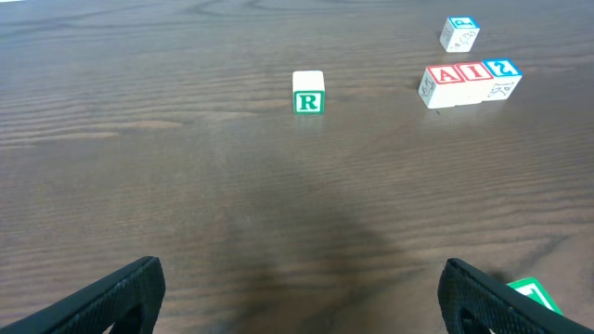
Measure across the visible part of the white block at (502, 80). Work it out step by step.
True size ≈ 4.1 cm
Edge pixels: (502, 58), (502, 99)
Size in the image = 99 − 58 = 41 px
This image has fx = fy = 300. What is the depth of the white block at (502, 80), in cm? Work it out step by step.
Depth = focal length × true size / size in the image = 300 × 4.1 / 41 = 30.0 cm
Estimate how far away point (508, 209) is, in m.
0.235
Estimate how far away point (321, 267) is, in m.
0.210
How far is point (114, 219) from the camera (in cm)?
23.5
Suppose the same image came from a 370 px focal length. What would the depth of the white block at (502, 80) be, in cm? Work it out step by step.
Depth = focal length × true size / size in the image = 370 × 4.1 / 41 = 37.0 cm
